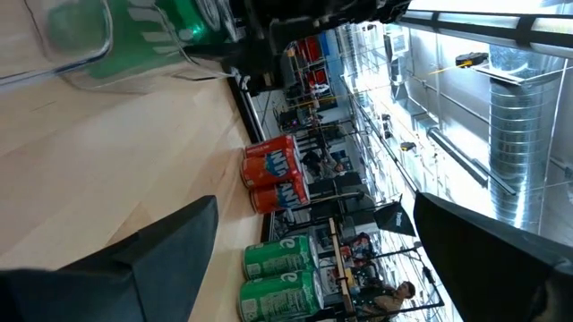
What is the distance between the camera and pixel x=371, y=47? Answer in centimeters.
485.5cm
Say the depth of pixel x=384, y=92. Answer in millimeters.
5051mm
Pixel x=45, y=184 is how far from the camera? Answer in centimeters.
20.4cm
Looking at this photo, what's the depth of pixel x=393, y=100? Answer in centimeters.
505.8cm
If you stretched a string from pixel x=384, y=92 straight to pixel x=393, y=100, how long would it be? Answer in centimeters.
21.0cm
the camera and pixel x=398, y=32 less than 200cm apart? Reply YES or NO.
NO
